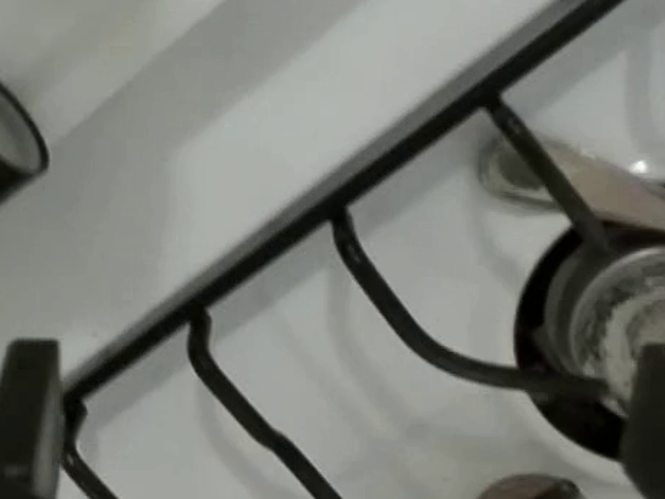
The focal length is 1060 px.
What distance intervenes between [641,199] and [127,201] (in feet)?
0.518

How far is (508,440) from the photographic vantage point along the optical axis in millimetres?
385

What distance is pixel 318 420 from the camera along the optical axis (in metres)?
0.383

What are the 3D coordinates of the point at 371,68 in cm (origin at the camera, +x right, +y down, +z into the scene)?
(1.1, -5.5, 32.7)

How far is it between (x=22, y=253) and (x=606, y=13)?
0.192 m

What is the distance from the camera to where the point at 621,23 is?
335mm

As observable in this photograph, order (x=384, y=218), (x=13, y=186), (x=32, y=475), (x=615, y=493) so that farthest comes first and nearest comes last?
(x=615, y=493)
(x=384, y=218)
(x=13, y=186)
(x=32, y=475)

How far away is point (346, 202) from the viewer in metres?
0.340

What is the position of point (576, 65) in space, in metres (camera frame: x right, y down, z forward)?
(0.071, -0.055, 0.339)

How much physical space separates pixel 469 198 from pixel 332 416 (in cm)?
9.2

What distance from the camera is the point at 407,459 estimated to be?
1.272ft

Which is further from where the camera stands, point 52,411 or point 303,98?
point 303,98

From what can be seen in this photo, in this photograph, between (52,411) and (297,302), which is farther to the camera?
(297,302)

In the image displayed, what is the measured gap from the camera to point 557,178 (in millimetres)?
340

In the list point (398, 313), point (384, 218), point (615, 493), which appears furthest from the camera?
point (615, 493)

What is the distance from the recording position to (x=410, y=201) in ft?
1.163

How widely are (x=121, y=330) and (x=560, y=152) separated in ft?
0.493

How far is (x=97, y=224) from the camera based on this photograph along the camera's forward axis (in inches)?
13.31

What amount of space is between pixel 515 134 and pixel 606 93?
3.0 cm

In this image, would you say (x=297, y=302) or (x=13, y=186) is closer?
(x=13, y=186)

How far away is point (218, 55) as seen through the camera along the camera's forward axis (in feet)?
1.063

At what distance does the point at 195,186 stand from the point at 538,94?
0.109m

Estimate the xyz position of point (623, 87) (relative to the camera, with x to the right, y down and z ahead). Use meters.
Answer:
(0.085, -0.049, 0.341)
